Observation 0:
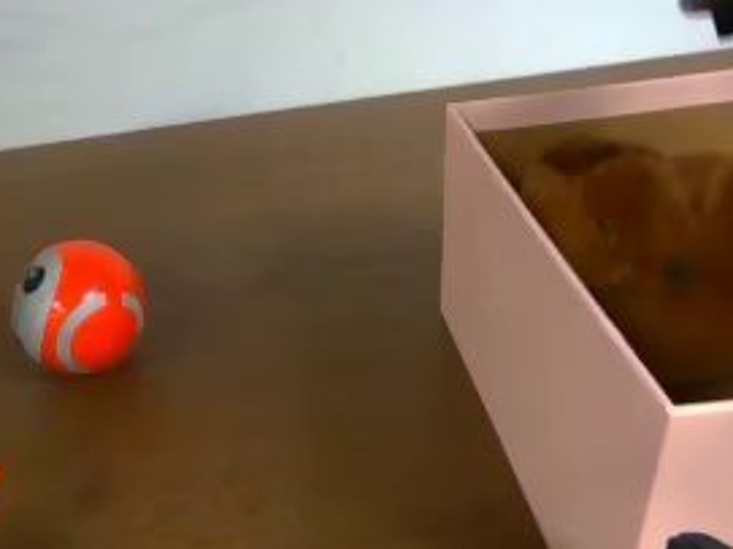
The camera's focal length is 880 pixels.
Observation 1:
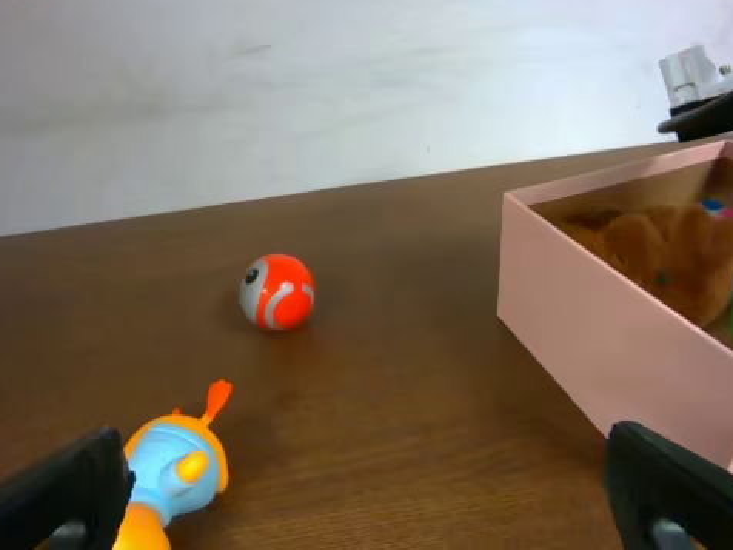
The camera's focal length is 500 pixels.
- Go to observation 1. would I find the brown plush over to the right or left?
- right
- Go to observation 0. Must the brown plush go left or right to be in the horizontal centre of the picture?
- left
